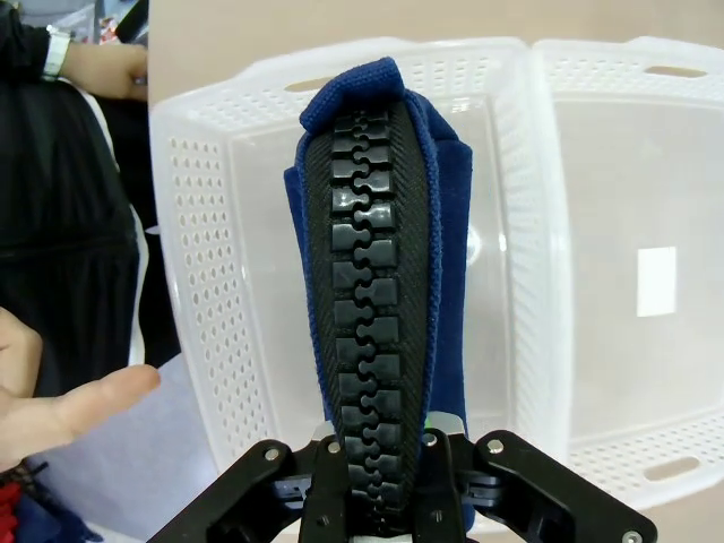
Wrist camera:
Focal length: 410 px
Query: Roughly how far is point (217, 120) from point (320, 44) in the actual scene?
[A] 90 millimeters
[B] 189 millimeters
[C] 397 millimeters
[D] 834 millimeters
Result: A
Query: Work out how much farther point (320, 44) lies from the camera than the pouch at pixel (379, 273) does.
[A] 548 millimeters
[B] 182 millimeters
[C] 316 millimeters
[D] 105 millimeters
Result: B
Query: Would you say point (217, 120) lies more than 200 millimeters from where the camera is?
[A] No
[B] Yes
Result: B
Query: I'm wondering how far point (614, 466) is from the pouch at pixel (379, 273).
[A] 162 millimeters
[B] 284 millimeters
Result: B
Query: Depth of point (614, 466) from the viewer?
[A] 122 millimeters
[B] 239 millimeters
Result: B
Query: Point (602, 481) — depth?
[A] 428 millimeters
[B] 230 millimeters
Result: B
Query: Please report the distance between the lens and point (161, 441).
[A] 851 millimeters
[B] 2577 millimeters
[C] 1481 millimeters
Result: C
